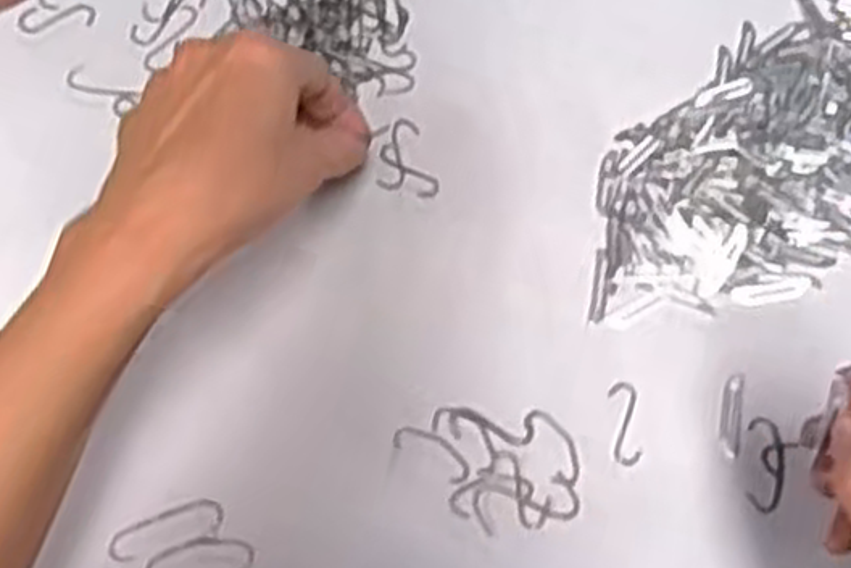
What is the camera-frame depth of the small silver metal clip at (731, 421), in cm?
48.6
